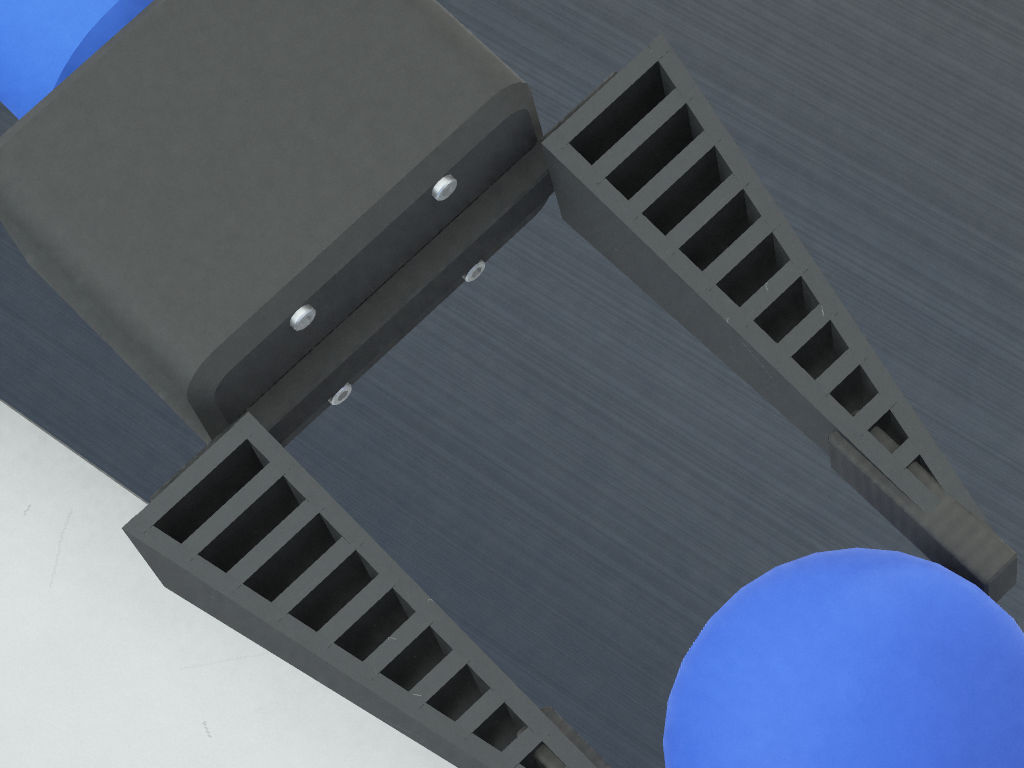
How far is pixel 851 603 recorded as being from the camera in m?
0.57

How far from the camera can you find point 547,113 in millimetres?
1312

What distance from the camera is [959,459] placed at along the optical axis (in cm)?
125.1

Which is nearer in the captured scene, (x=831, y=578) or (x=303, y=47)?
(x=831, y=578)

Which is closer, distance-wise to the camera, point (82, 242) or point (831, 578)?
point (831, 578)

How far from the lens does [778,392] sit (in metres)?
0.62

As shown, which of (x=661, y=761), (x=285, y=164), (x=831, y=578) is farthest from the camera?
(x=661, y=761)

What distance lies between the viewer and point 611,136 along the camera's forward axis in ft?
2.07

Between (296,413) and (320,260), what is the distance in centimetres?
3.1

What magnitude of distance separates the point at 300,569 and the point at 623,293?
0.73 m

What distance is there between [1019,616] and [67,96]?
712mm

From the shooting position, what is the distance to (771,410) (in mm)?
1312

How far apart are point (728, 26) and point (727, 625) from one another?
65.4cm

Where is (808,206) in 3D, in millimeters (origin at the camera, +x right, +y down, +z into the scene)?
(104, -62, 1235)

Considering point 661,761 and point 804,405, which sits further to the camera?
point 661,761

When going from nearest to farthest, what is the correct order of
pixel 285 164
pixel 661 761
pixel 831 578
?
pixel 831 578
pixel 285 164
pixel 661 761

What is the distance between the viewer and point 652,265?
0.62 meters

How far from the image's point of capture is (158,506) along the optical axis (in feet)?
1.99

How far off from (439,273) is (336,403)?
0.04 meters

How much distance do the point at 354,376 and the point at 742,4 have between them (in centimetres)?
57.9

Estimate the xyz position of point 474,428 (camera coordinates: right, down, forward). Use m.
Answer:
(-0.016, 0.018, 1.461)

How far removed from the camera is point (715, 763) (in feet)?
1.88

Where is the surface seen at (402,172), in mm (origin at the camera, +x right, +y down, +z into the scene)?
(-19, -37, 613)
